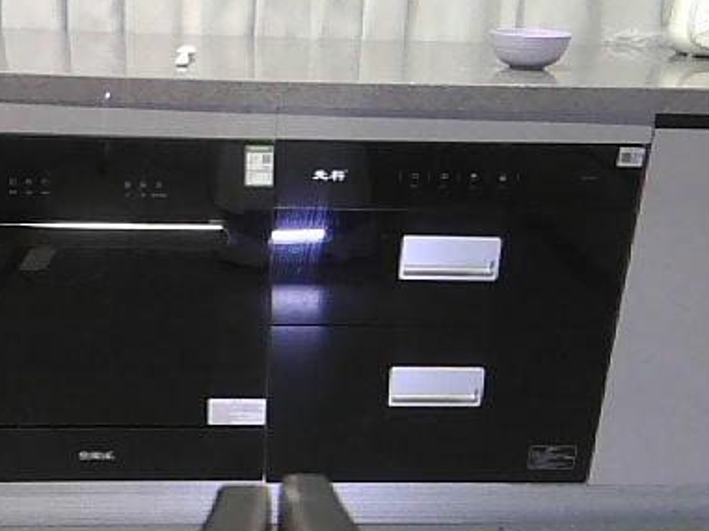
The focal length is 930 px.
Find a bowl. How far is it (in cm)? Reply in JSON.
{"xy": [533, 43], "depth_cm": 150.5}
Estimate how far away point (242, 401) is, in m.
1.590
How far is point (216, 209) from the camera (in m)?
1.454
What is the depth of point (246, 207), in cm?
145.5
